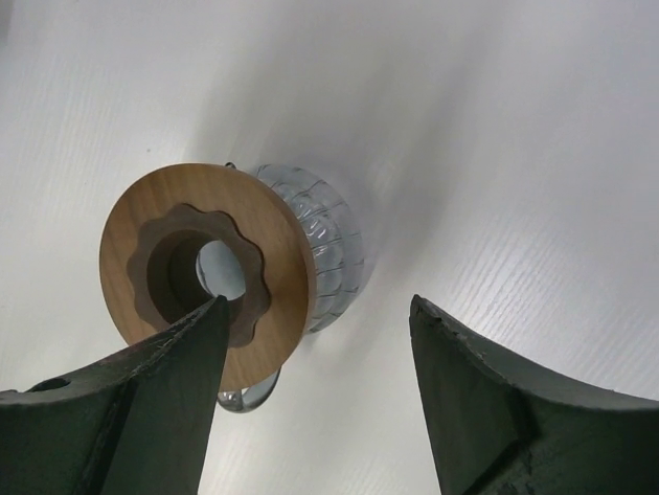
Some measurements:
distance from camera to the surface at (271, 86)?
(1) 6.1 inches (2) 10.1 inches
2
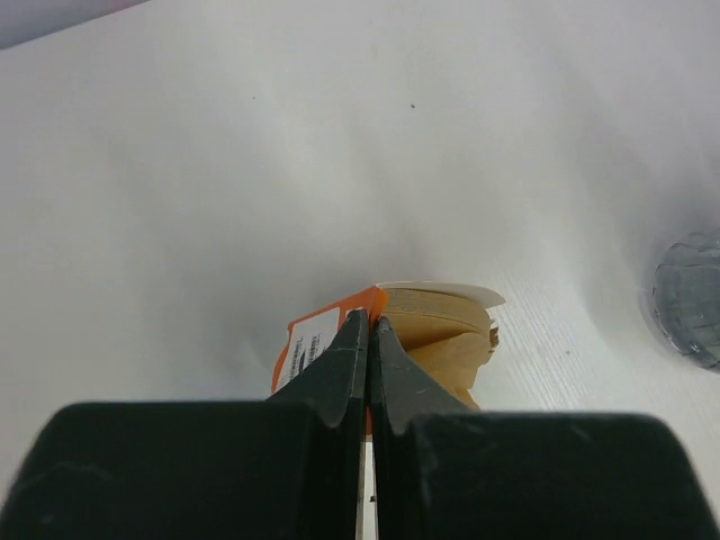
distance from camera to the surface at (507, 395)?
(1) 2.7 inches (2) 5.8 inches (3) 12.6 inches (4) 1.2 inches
3
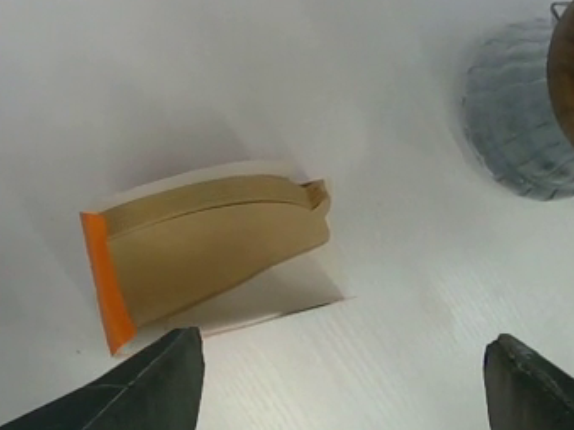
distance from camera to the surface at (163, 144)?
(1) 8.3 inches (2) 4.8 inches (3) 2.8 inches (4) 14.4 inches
4
